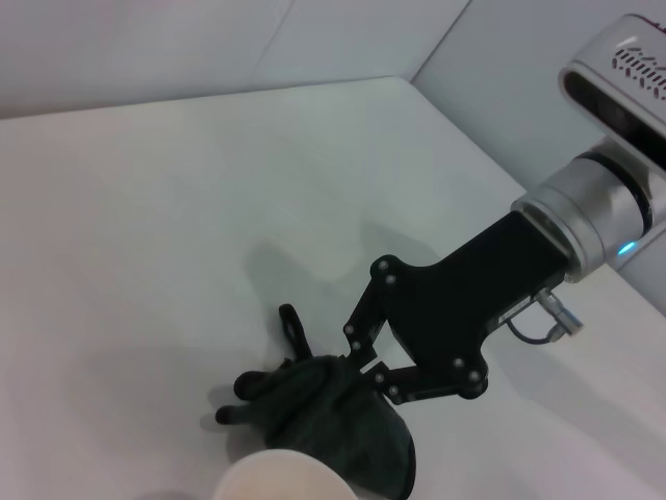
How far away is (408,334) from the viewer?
1.036 feet

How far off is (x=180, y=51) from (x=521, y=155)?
1.729 ft

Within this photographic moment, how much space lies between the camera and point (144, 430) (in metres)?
0.325

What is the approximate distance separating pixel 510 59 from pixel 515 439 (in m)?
0.539

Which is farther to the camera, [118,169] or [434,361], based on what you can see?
[118,169]

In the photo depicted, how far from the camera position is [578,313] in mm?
699

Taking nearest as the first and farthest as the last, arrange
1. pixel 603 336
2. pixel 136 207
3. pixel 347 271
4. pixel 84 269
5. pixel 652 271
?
pixel 84 269, pixel 136 207, pixel 347 271, pixel 603 336, pixel 652 271

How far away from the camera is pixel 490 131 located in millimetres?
884

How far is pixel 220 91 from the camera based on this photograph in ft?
1.950

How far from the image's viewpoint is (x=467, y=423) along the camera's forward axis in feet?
1.538

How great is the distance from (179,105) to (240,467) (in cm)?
37.5

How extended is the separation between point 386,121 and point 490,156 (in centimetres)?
20.3

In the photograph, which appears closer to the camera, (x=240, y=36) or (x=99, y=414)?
(x=99, y=414)

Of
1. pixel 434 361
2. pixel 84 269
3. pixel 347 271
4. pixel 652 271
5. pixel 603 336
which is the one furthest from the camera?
pixel 652 271

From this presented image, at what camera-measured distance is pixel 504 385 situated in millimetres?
527

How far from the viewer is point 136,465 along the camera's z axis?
31.0 cm

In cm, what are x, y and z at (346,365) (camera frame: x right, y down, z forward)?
(1.1, 6.1, 34.6)

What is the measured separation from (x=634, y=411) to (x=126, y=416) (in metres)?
0.500

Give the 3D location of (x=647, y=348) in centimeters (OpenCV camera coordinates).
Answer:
(37.1, 11.0, 73.8)

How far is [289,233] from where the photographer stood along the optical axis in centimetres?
50.6

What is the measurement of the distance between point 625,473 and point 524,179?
444 millimetres

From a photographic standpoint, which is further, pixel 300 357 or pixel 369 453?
pixel 300 357

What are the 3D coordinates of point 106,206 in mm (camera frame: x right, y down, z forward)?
(-143, -30, 416)
